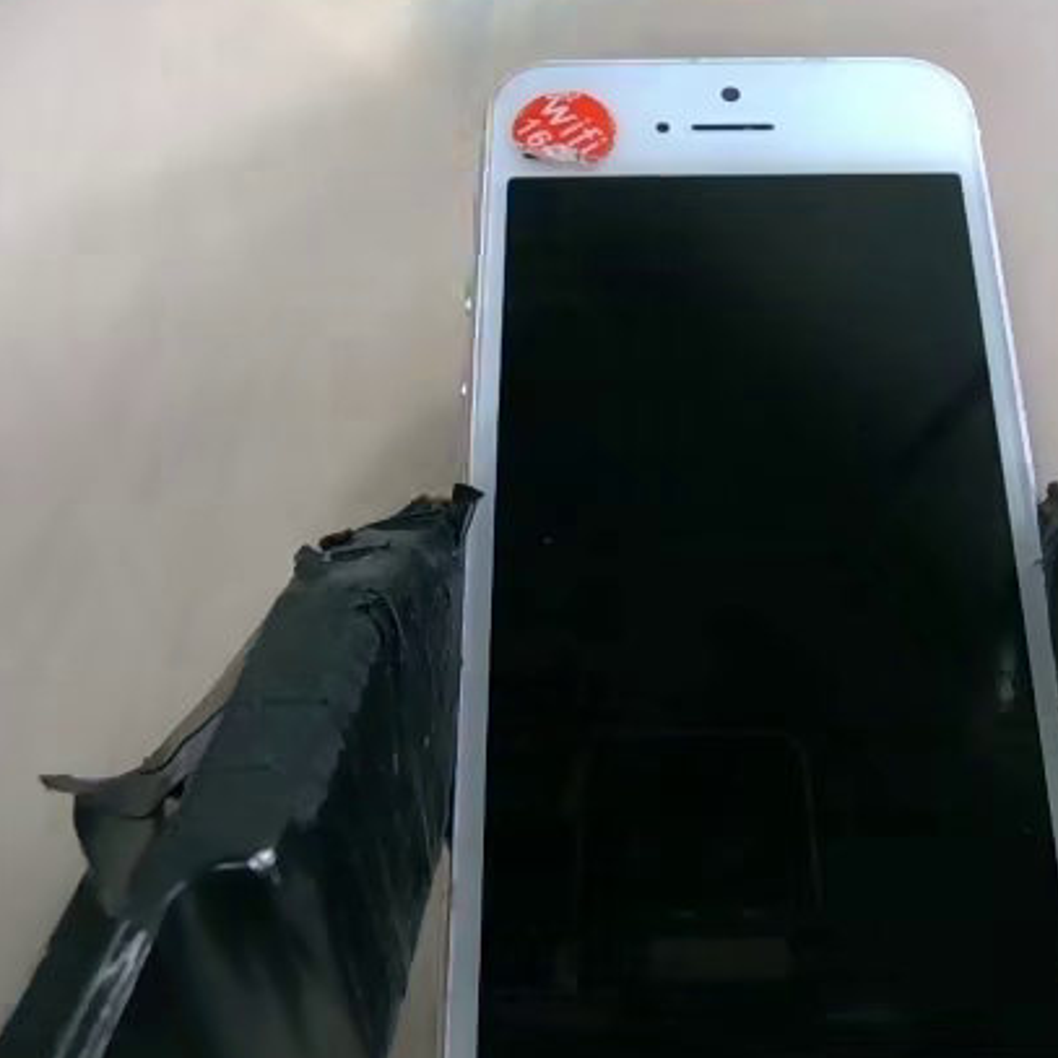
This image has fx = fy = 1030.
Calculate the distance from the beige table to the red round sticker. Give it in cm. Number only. 6.3
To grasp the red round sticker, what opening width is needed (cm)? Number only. 1.3
